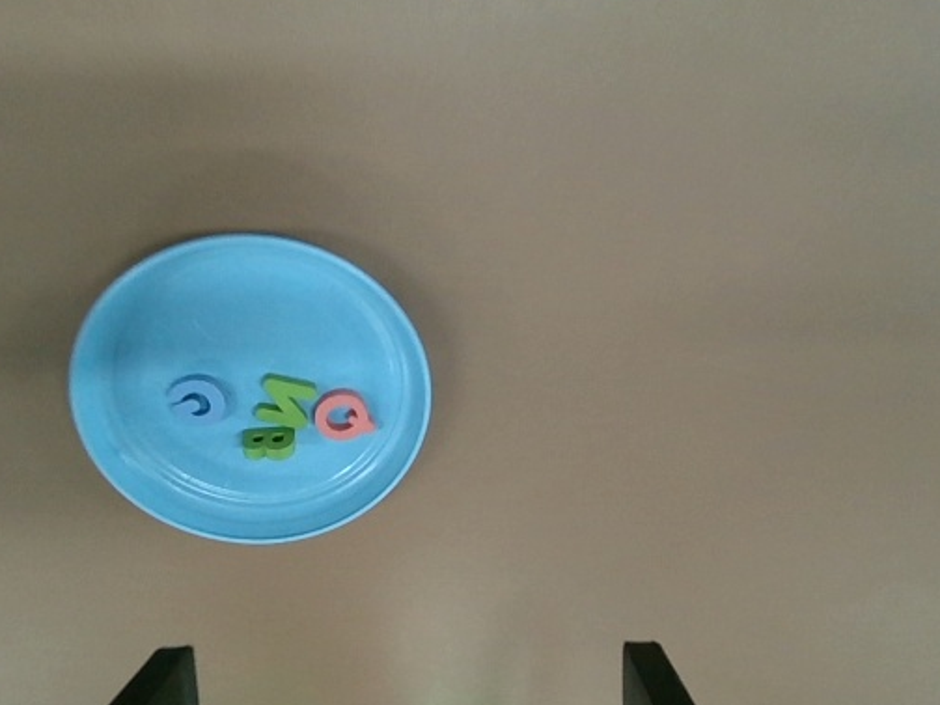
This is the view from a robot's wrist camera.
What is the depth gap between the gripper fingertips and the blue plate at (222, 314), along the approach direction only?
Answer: 253 millimeters
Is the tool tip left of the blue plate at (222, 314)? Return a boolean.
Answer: false
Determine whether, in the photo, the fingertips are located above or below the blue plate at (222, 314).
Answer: below
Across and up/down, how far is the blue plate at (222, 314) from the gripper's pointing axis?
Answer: left by 119 millimeters, up by 75 millimeters
